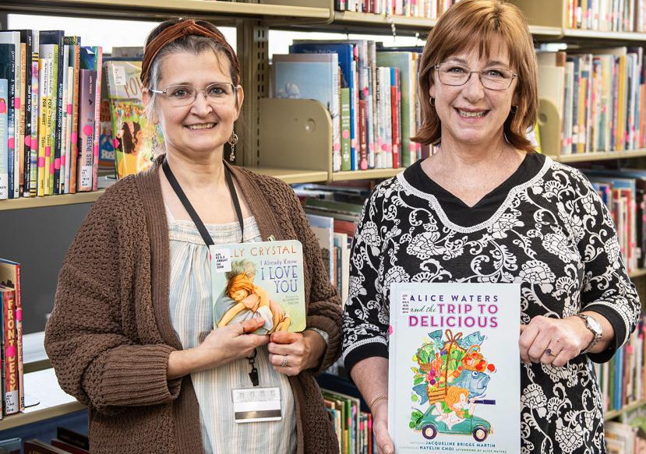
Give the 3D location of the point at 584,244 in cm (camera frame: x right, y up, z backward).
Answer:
(52, -3, -169)

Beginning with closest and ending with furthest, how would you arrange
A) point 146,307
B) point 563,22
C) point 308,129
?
point 146,307 → point 308,129 → point 563,22

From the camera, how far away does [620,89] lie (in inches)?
135

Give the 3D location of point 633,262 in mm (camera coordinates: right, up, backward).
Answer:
(1266, -143, -3499)

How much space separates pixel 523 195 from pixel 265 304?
0.55 meters

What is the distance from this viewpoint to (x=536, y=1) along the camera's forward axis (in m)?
3.12

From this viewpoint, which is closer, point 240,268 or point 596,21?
point 240,268

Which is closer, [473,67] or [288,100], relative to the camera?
[473,67]

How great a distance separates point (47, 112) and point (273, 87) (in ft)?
2.74

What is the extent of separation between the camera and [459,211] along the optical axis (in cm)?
169

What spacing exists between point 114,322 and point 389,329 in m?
0.53

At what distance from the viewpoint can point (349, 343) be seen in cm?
178

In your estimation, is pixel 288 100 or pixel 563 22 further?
pixel 563 22

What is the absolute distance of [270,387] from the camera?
5.74 ft

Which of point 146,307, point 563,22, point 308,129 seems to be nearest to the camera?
point 146,307

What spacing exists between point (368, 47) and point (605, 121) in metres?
1.29

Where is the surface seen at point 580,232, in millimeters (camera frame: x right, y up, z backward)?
(507, -11, -1688)

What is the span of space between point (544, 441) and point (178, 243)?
31.6 inches

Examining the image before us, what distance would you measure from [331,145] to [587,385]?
97cm

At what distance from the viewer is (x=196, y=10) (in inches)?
78.9

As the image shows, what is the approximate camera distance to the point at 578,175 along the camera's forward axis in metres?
1.74

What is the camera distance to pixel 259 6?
2.16 metres

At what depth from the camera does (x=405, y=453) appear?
5.19 ft
